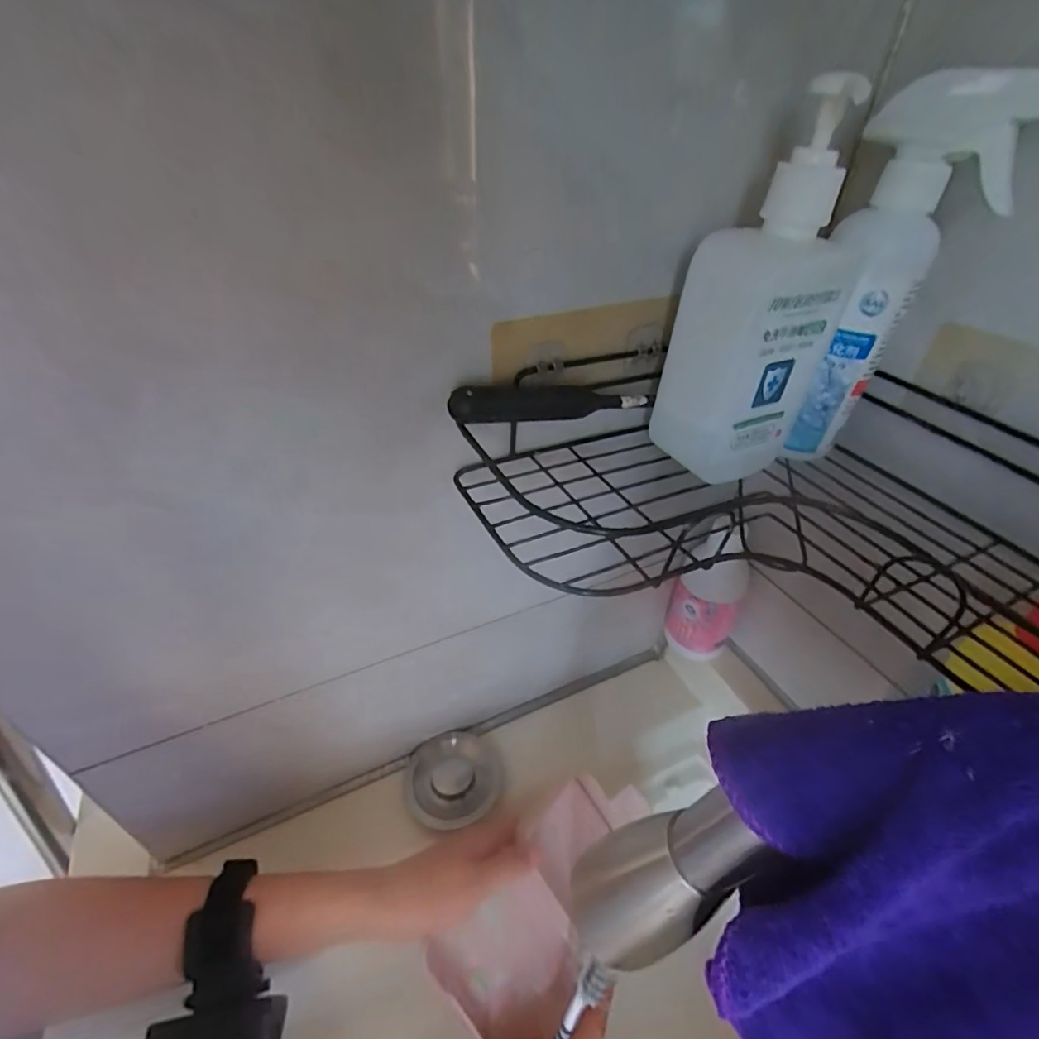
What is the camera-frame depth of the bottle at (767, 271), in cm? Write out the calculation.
Edges: (864, 75), (686, 470)
Physical size across the line of sight ≈ 24.7 cm
Size in the image = sqrt((864 - 686)^2 + (470 - 75)^2) = 433 px
Focal length ≈ 520 px
Distance from the camera = focal length * physical size / size in the image = 520 * 24.7 / 433 = 29.7 cm
